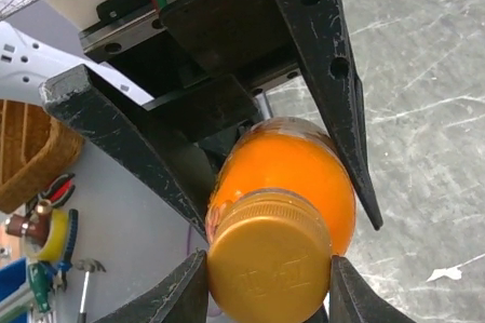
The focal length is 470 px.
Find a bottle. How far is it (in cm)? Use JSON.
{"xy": [280, 216], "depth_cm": 13.9}
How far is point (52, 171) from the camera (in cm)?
89.1
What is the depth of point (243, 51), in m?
0.19
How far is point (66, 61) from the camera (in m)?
0.46
